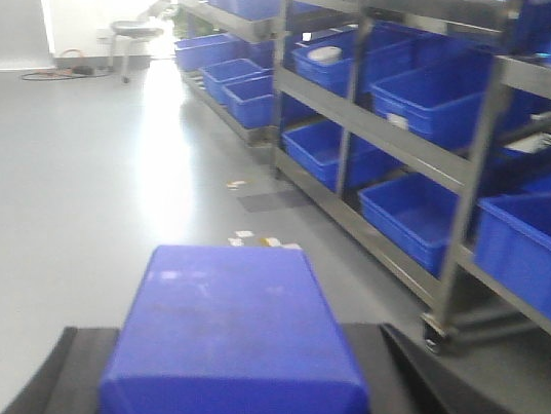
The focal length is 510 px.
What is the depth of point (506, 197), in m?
1.23
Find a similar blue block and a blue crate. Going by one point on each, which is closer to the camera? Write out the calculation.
Similar blue block: at (233, 384), depth: about 7.8 cm
Blue crate: at (516, 243), depth: about 117.0 cm
Depths: 7.8 < 117.0
Closer: similar blue block
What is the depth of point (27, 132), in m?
3.25
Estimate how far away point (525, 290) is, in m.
1.17
